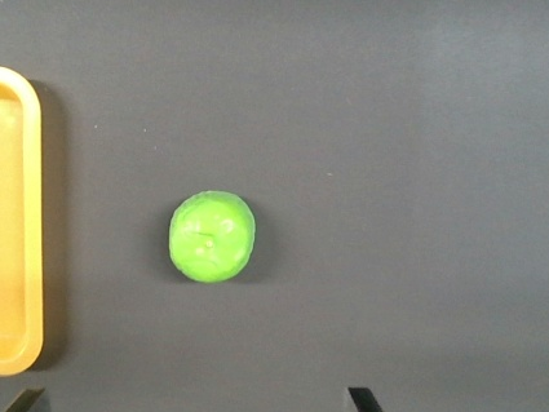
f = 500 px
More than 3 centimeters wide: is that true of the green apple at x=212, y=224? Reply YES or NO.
YES

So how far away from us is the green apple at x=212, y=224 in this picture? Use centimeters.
38.4 centimeters

